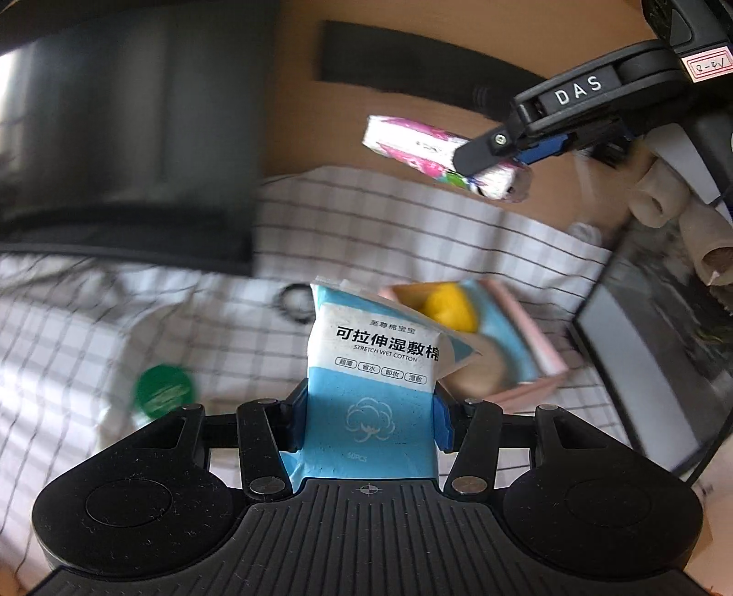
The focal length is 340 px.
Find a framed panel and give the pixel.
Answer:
(660, 330)

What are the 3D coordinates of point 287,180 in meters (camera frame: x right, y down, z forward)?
(-0.113, -0.172, 0.458)

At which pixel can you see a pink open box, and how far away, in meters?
(527, 339), 0.457 meters

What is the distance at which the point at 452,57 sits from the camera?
337 mm

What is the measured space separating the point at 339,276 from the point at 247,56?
0.308m

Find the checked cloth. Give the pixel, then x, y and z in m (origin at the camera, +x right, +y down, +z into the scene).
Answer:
[115, 321], at (-0.314, 0.025, 0.341)

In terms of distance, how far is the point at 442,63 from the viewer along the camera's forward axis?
1.124ft

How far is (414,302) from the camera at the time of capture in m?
0.476

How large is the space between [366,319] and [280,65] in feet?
1.279

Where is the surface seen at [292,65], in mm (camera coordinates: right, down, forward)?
(-94, -297, 347)

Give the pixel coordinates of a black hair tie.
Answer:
[293, 303]

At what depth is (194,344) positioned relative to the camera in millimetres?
401

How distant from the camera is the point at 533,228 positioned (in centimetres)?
50.7

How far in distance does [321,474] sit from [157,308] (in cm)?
38.2

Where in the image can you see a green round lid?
(163, 390)

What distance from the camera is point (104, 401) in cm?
27.7

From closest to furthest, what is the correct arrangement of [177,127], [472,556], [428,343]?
[472,556]
[428,343]
[177,127]

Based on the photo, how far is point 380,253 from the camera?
0.488m

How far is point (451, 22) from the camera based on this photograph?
1.018 feet

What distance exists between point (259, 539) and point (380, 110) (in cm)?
45.8

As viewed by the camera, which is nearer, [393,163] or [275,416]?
[275,416]

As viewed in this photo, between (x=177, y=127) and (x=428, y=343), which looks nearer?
(x=428, y=343)

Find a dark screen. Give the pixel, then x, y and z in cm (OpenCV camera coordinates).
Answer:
[128, 138], at (-26.0, -17.8, 27.3)
